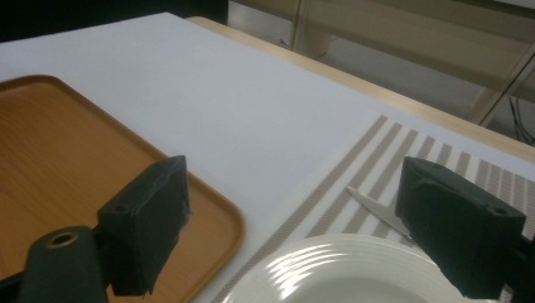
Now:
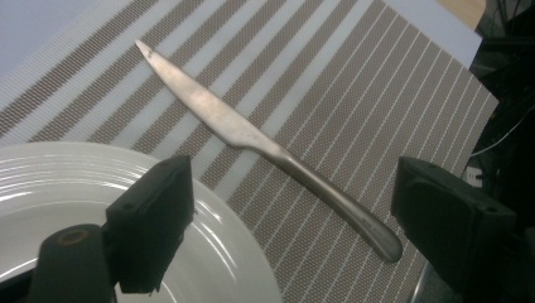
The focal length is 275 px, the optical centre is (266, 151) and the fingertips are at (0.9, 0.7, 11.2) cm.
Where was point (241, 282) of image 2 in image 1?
out of view
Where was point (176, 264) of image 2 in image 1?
out of view
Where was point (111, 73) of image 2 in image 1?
[336, 205]
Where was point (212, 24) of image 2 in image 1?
[387, 173]
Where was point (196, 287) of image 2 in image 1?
out of view
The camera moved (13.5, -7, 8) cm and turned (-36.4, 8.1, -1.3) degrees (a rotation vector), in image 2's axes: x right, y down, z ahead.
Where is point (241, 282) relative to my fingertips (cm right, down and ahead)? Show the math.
Same point in image 1: out of view, so can't triangulate
Depth: about 14.2 cm
Right of the camera = (x - centre x) * depth / focal length = (241 - 266) * 14.2 / 275 = -1.3 cm
Down from the camera = (y - centre y) * depth / focal length = (282 - 151) * 14.2 / 275 = 6.8 cm
Offset = (right, down, depth) - fingertips = (-1.3, 6.8, 14.2) - (0.9, 0.7, 11.2) = (-2.2, 6.1, 3.0) cm
Would the fingertips close on that exact spot? no
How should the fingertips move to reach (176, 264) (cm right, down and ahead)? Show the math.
Same point in image 1: out of view, so can't triangulate
Depth: about 15.1 cm
Right of the camera = (x - centre x) * depth / focal length = (176 - 266) * 15.1 / 275 = -4.9 cm
Down from the camera = (y - centre y) * depth / focal length = (264 - 151) * 15.1 / 275 = 6.2 cm
Offset = (right, down, depth) - fingertips = (-4.9, 6.2, 15.1) - (0.9, 0.7, 11.2) = (-5.8, 5.5, 3.9) cm
Would the fingertips close on that exact spot? no
